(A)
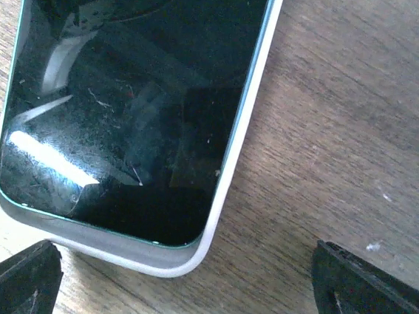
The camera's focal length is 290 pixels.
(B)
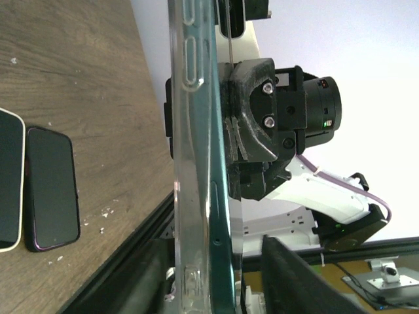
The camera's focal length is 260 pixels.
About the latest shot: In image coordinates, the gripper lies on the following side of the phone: right.
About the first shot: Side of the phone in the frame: left.
